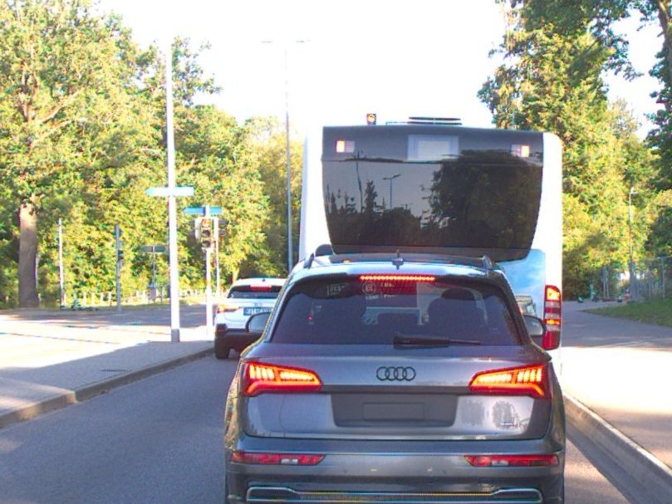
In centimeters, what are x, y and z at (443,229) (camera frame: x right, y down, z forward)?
(101, -20, 1254)

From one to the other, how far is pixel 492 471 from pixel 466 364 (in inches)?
20.9

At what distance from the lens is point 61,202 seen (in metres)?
69.1

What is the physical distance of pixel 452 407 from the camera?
6786 mm

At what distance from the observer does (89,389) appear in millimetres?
17757

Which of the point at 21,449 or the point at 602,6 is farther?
the point at 602,6

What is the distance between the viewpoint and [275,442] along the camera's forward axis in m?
6.81

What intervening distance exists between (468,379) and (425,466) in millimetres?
472

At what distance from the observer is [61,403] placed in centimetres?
1639

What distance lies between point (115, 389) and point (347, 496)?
12.8 meters

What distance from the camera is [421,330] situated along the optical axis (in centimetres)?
704

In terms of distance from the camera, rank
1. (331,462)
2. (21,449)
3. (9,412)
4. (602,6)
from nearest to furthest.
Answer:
(331,462) < (21,449) < (9,412) < (602,6)

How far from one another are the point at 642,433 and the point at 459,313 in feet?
17.2

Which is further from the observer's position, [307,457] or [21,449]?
[21,449]

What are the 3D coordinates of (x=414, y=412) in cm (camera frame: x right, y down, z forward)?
(40, 77, 677)

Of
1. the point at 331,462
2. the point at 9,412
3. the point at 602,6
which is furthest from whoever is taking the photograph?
the point at 602,6

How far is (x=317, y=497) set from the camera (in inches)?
266

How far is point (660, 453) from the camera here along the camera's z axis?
10314 millimetres

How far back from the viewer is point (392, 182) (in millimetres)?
12601

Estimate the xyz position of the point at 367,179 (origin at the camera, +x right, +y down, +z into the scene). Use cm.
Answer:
(30, -65, 1265)

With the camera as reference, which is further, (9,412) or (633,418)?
(9,412)

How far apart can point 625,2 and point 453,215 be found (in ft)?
95.8

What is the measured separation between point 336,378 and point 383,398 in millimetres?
268
